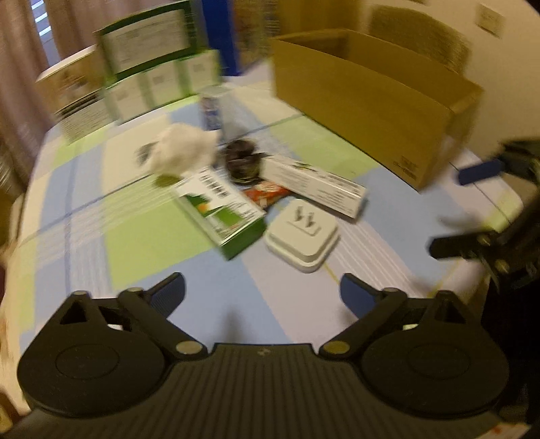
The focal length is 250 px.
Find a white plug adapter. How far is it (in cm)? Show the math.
Location: (302, 235)
Edges: (277, 216), (329, 252)
Apparent size = √((329 − 277)² + (252 − 216)²) = 63 px
Actual size ≈ 6.4 cm
Depth = focal length × actual size ÷ apparent size = 250 × 6.4 ÷ 63 = 25.4 cm
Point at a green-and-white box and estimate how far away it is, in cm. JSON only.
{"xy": [233, 221], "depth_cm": 25.5}
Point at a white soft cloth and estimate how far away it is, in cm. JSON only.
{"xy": [184, 148], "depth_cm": 31.6}
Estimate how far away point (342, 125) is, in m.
0.366
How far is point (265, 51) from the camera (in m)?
0.632
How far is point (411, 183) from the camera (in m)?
0.305
